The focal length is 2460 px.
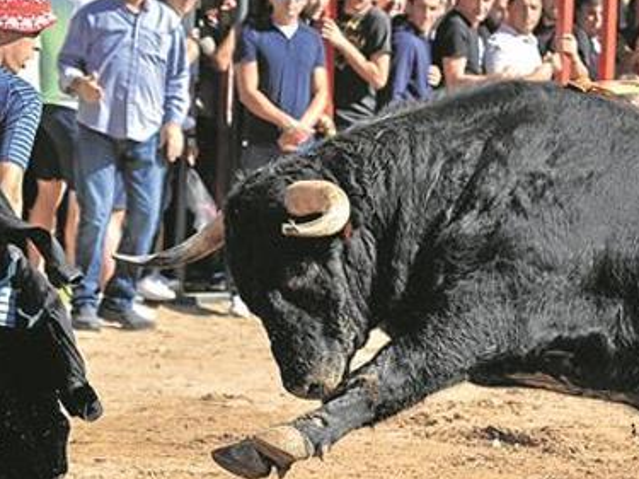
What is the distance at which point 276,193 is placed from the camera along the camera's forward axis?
7882mm

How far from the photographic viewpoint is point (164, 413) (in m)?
11.3

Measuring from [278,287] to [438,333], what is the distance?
1.91 feet

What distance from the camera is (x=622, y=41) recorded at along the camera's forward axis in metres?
16.4

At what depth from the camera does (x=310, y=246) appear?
7.86m

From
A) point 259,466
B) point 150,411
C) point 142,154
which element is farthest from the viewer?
point 142,154

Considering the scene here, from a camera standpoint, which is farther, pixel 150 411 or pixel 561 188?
pixel 150 411

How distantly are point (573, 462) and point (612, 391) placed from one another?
2.54 meters

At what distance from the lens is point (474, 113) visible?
26.0 ft

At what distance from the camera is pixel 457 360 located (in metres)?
7.68

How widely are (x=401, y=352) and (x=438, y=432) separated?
344cm

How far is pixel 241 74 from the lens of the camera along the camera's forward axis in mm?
13722

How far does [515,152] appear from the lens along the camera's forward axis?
7.80 meters

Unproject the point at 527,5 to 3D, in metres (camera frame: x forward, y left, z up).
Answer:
(14.29, -1.21, 1.36)

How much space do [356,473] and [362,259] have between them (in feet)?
7.87

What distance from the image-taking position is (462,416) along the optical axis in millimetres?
11560

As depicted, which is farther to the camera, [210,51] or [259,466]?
[210,51]

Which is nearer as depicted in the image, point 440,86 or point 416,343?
point 416,343

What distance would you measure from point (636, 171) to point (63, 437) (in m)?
2.04

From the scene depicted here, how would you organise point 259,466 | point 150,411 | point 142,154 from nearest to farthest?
point 259,466 < point 150,411 < point 142,154

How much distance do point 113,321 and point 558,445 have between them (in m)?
3.73

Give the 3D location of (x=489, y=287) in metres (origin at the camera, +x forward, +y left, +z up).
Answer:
(7.70, -0.53, -0.15)

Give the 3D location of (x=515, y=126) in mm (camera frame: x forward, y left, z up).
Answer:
(7859, -626, 359)
